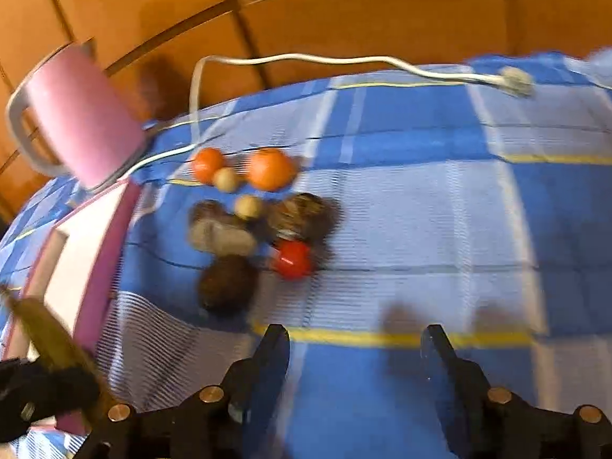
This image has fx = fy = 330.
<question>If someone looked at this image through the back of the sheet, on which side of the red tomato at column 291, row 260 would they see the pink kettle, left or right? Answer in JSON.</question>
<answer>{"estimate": "right"}</answer>
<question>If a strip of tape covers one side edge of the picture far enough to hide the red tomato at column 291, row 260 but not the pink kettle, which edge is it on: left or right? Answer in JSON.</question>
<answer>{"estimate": "right"}</answer>
